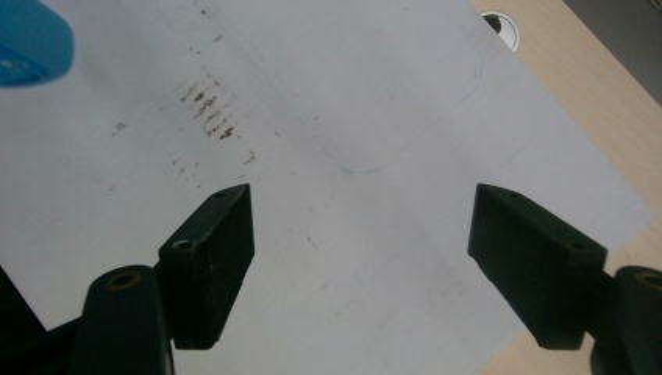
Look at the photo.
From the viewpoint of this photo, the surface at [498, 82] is 0.323m away.
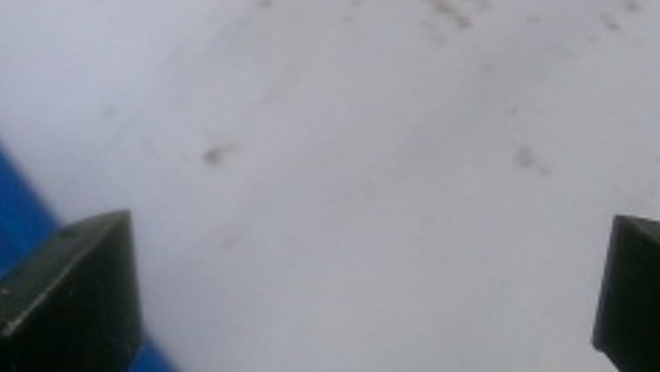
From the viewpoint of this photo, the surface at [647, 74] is 0.263m away.
